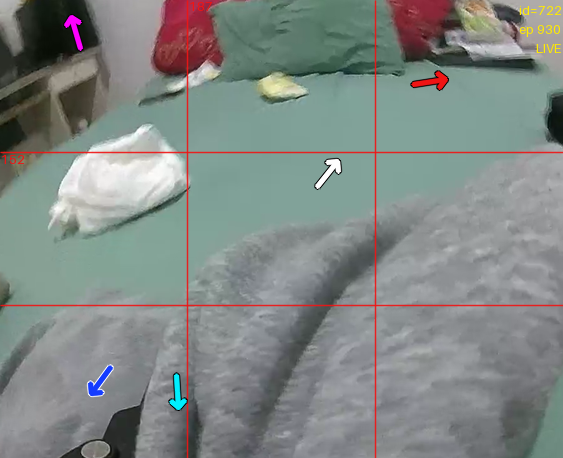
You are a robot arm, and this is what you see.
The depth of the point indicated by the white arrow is 55.2 centimetres.
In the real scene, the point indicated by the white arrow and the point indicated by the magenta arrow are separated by 166.1 centimetres, point to point.
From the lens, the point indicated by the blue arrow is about 22.8 centimetres away.
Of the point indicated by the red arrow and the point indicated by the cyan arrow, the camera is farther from the point indicated by the red arrow.
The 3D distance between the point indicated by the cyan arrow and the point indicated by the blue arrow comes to 19.6 centimetres.
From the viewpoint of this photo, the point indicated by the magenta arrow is 143.7 centimetres away.
